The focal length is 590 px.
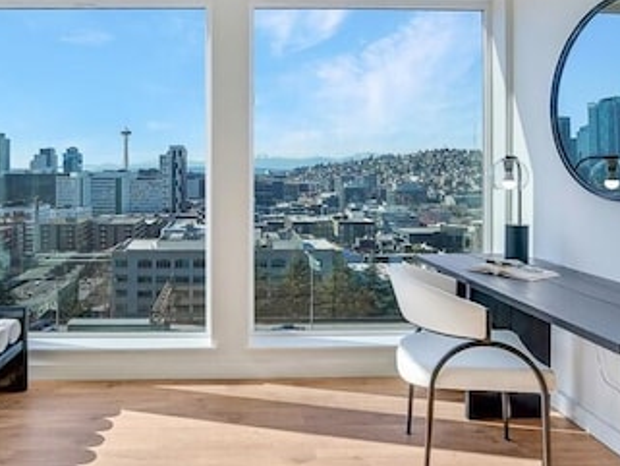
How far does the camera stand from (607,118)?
2626 millimetres

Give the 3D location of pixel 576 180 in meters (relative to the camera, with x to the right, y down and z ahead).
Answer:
(1.20, -0.25, 2.86)

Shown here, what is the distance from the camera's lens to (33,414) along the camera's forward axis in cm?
282

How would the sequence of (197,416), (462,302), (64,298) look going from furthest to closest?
(64,298) > (197,416) > (462,302)

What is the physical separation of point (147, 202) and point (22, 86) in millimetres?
1011

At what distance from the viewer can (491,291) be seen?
8.09ft

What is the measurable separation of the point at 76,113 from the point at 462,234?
2.44 meters

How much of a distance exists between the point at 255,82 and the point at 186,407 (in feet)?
6.04

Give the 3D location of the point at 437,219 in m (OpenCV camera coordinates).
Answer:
(0.75, -0.10, 3.72)

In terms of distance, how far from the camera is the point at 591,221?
2813mm

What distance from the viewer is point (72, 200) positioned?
11.2 feet

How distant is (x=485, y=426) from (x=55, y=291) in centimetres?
242

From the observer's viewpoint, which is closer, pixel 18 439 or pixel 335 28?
pixel 18 439

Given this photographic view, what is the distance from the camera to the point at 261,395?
3198 mm

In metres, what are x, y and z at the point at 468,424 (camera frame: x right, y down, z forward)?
(0.71, 0.87, 2.94)

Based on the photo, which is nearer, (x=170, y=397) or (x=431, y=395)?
(x=431, y=395)

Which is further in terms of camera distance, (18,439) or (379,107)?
(379,107)

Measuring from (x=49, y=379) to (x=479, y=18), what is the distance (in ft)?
10.7

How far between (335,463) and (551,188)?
5.62 ft

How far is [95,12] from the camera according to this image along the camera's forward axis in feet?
10.8

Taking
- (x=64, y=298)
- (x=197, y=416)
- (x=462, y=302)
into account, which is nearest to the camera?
(x=462, y=302)

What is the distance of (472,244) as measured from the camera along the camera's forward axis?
376 centimetres

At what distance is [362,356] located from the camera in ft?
11.6
